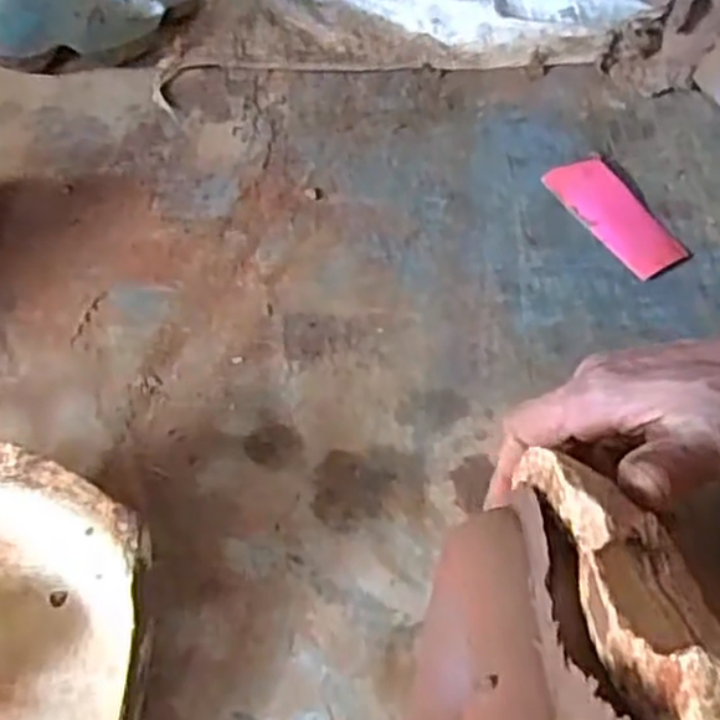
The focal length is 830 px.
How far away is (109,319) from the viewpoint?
1.783 ft

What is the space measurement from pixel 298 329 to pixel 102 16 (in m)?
0.286

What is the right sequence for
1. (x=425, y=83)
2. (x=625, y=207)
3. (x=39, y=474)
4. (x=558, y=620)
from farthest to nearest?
(x=425, y=83) > (x=625, y=207) > (x=39, y=474) > (x=558, y=620)

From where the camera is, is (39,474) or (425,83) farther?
(425,83)

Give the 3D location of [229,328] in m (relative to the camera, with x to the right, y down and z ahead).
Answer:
(-0.085, -0.021, 0.541)

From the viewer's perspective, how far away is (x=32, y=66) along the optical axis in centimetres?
64.6

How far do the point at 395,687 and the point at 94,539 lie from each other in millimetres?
165

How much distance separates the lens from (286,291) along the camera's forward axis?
556 millimetres

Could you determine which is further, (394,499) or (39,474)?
(394,499)

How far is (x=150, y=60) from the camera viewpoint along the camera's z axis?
2.199 ft

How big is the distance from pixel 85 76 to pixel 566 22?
40.5cm

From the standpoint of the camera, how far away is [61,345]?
0.532 metres

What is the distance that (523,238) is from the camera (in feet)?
1.902

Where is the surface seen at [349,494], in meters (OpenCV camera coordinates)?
(-0.006, 0.076, 0.487)

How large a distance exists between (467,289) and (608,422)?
0.209 m

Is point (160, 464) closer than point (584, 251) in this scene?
Yes

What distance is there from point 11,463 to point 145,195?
25.3 cm

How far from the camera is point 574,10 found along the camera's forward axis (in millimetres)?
686

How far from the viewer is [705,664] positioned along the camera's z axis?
0.608ft

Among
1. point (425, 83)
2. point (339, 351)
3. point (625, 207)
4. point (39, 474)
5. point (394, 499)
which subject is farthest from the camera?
point (425, 83)

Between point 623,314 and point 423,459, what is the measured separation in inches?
6.70

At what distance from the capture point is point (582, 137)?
630 mm

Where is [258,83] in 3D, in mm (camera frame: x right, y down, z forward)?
(-82, -224, 656)
